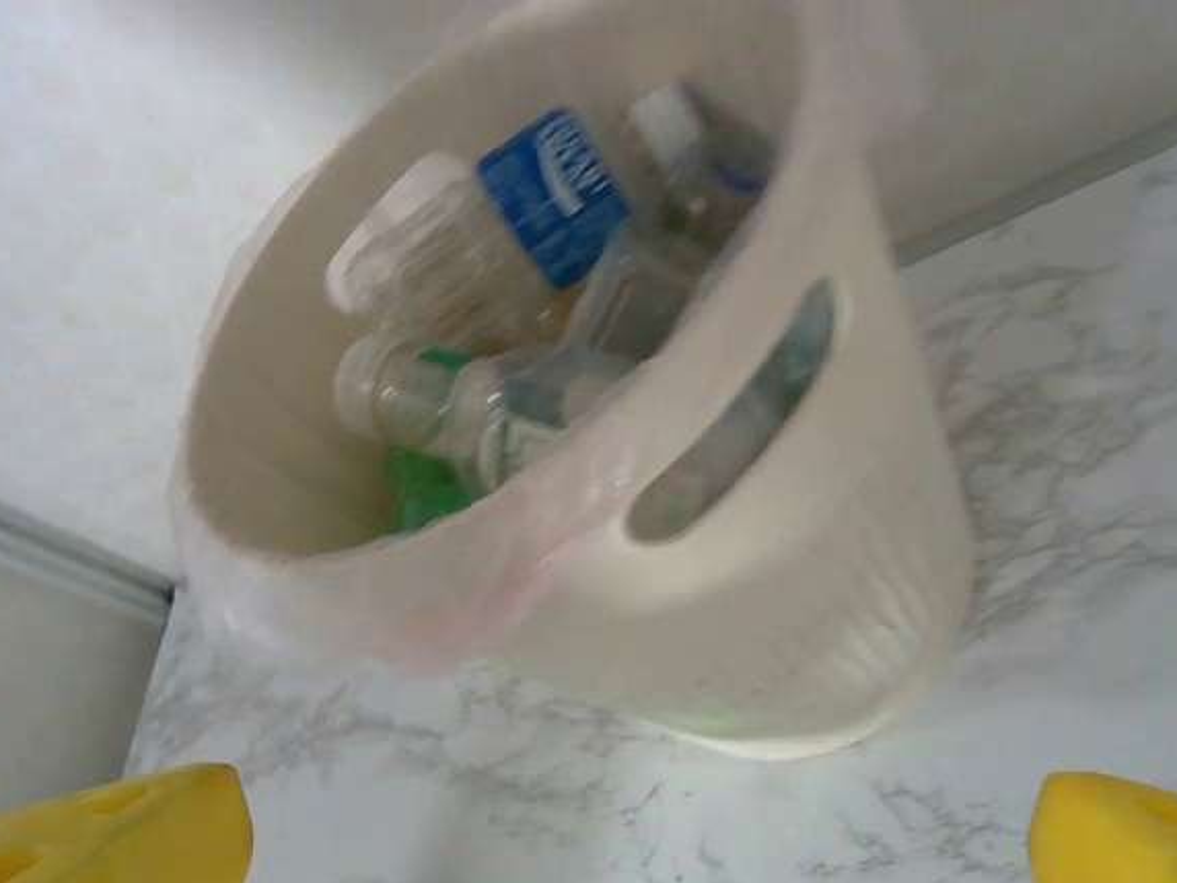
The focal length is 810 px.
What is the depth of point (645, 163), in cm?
33.9
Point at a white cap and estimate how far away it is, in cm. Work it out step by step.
Pixel: (665, 118)
Edge pixels: (648, 93), (687, 151)
Size in the image = √((687 − 648)² + (151 − 93)²) = 70 px
Physical size ≈ 3.1 cm
Distance from the camera = focal length × physical size ÷ size in the image = 810 × 3.1 ÷ 70 = 35.9 cm
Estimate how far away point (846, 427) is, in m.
0.248
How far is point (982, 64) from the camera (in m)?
0.479
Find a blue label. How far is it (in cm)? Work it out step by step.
Pixel: (556, 194)
Edge pixels: (513, 230), (606, 168)
Size in the image = √((606 − 513)² + (230 − 168)²) = 112 px
Physical size ≈ 4.4 cm
Distance from the camera = focal length × physical size ÷ size in the image = 810 × 4.4 ÷ 112 = 31.8 cm
